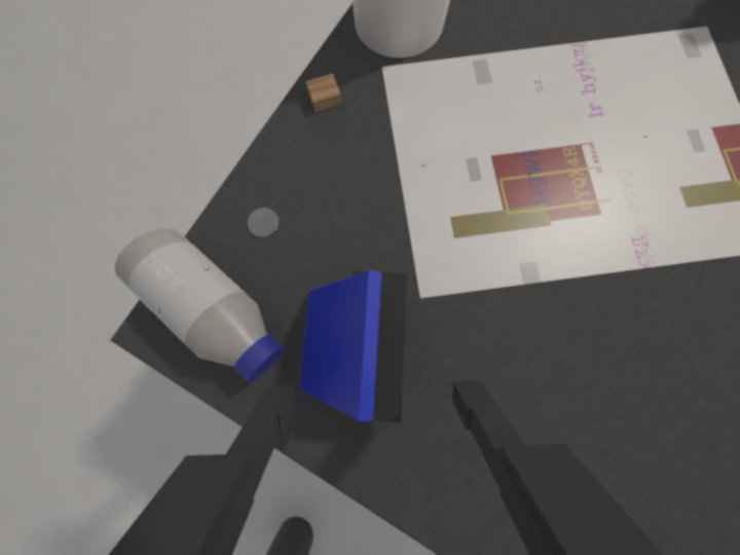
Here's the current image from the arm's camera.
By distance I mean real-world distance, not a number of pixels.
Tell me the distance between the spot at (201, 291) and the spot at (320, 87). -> 19.1 cm
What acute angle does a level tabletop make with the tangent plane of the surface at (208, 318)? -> 6°
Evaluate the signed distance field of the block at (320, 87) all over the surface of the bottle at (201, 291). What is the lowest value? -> 14.9 cm
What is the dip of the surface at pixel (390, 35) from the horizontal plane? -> 88°
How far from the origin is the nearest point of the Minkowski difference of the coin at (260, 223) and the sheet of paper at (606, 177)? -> 10.3 cm
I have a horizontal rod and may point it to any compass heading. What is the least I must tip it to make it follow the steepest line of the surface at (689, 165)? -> 0°
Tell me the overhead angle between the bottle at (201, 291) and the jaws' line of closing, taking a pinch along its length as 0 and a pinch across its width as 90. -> 43°
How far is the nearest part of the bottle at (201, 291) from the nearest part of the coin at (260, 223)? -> 3.9 cm
